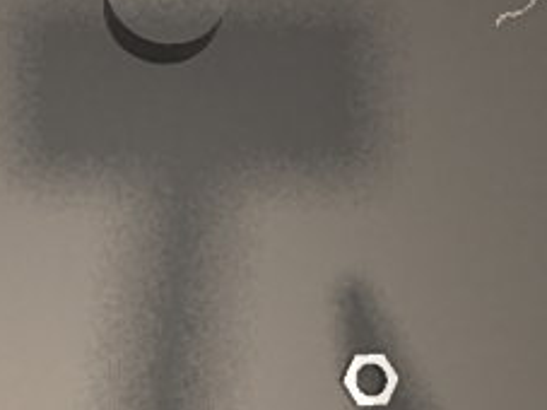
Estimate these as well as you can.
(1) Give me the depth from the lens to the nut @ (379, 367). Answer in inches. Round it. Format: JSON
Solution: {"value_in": 8}
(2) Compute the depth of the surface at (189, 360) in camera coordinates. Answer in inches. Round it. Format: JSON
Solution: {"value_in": 8}
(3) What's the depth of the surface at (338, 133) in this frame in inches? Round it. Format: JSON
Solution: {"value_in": 9}
